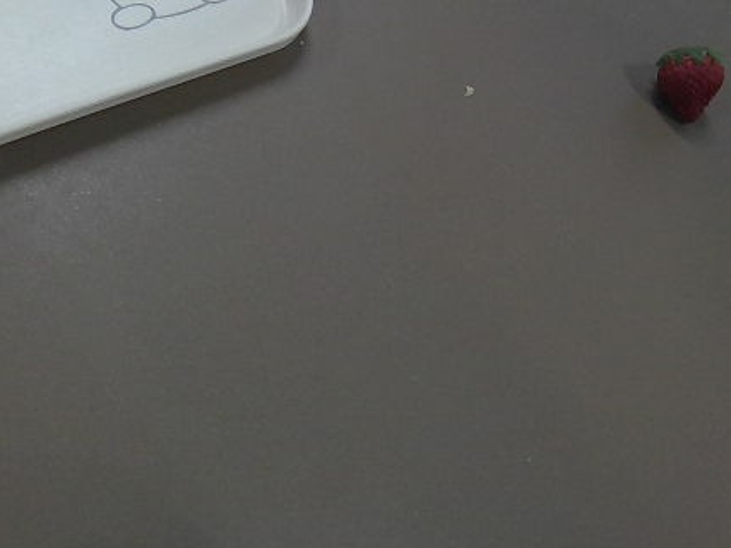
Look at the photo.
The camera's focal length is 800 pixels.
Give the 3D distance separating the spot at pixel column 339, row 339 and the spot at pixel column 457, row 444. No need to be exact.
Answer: Around 6 cm, point to point.
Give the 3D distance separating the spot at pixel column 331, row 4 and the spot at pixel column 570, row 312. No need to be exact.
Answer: Around 18 cm, point to point.
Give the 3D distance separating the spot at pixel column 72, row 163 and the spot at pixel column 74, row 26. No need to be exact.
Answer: Around 6 cm, point to point.
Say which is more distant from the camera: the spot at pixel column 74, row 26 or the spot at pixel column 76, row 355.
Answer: The spot at pixel column 74, row 26, by depth.
